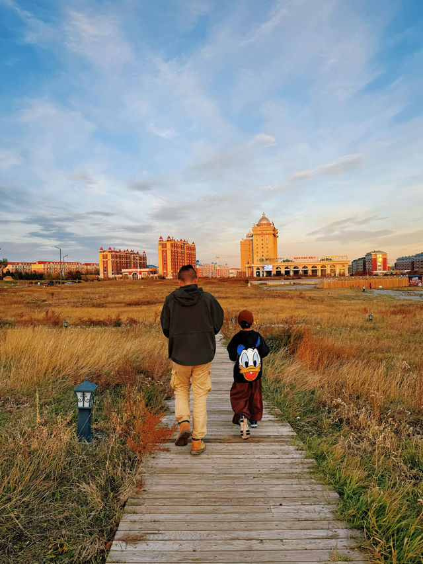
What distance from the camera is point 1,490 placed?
2.77 meters

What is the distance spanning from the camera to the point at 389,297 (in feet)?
108

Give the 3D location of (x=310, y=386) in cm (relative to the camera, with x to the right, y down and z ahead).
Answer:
(204, 215, 615)

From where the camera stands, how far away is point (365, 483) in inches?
116

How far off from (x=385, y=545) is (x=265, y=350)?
198cm

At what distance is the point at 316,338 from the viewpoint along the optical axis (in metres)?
11.1

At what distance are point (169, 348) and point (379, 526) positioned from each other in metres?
2.46

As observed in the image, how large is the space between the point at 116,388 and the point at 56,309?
17399 mm

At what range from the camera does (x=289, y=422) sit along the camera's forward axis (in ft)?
15.1

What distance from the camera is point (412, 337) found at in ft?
39.8

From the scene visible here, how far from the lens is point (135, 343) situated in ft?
30.2

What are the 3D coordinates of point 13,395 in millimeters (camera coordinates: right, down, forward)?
(-3641, 2091, 5504)

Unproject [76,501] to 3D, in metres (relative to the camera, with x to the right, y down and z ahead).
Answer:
(-1.27, 2.07, 2.82)

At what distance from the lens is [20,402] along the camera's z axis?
5.29 metres

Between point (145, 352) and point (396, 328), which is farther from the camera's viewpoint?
point (396, 328)

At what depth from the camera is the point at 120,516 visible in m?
2.54

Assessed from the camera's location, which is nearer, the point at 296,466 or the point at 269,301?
the point at 296,466

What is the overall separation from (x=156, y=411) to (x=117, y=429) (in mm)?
977

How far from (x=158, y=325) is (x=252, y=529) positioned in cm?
1180

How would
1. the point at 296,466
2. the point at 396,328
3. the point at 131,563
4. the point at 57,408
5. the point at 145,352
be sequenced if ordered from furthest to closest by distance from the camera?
the point at 396,328, the point at 145,352, the point at 57,408, the point at 296,466, the point at 131,563

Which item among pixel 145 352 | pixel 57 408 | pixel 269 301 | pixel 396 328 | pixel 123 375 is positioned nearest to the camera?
pixel 57 408

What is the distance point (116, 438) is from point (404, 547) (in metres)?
3.04

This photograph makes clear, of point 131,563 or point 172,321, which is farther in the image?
point 172,321
